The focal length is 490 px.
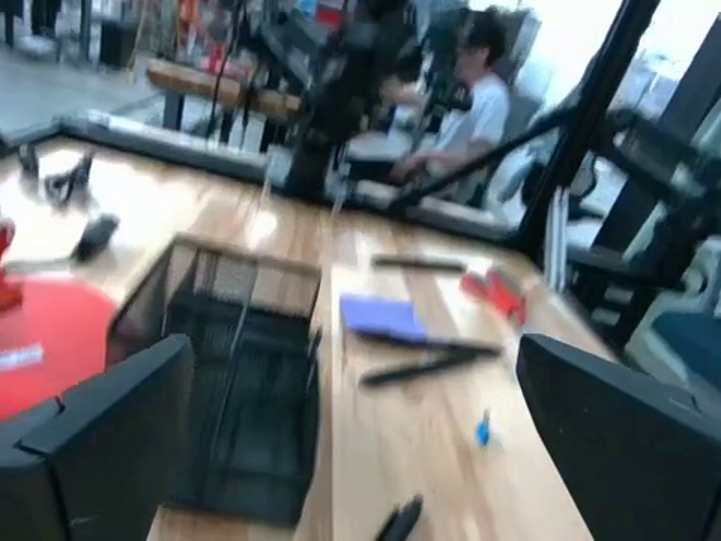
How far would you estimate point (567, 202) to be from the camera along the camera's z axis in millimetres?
749

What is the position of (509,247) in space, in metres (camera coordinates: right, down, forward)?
(0.233, -0.037, 0.786)

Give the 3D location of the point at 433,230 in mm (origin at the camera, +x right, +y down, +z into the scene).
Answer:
(111, -62, 770)

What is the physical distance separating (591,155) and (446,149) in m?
0.219

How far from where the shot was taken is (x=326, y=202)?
0.731m

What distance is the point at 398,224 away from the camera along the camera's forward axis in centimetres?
75.6

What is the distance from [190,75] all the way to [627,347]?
1430 mm

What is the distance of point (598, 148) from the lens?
784mm

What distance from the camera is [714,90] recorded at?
4.562 feet

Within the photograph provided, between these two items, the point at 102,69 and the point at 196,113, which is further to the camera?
the point at 102,69

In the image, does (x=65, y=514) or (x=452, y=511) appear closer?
(x=65, y=514)

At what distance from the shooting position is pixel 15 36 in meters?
4.109

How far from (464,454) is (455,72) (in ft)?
1.287

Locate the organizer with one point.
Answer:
(238, 374)

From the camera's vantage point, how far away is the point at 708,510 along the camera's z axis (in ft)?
0.217

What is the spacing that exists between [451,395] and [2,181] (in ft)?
1.697

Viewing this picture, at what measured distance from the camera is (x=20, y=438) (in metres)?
0.058

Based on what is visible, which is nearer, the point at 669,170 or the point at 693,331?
the point at 669,170
